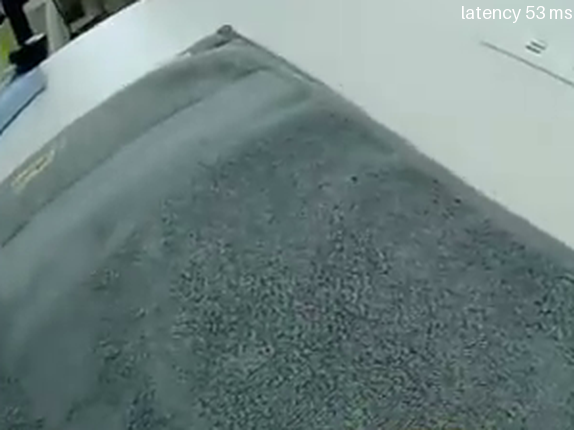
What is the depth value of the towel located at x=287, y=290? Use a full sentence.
The photo places the towel located at x=287, y=290 at a depth of 15.3 centimetres.
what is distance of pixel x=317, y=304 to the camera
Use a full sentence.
Looking through the camera, pixel x=317, y=304 is about 14.7 centimetres away.
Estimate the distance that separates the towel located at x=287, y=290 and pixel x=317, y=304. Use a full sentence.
Taking depth into account, the towel located at x=287, y=290 and pixel x=317, y=304 are 1.4 centimetres apart.
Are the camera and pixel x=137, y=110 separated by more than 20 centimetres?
yes
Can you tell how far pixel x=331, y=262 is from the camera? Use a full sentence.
The z-distance from the camera to pixel x=331, y=262 is 15.7 centimetres.
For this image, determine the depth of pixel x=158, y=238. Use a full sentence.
In this image, the depth of pixel x=158, y=238 is roughly 18.8 centimetres.
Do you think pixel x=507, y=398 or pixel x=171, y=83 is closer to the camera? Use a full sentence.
Of pixel x=507, y=398 and pixel x=171, y=83, the camera is closer to pixel x=507, y=398.
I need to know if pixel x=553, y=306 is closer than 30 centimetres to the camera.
yes
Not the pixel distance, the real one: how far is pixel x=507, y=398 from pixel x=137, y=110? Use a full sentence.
Taking depth into account, pixel x=507, y=398 and pixel x=137, y=110 are 28.2 centimetres apart.
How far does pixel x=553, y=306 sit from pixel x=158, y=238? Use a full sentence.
Measured in 3D, the distance from pixel x=158, y=238 to pixel x=553, y=306 is 17.1 centimetres.
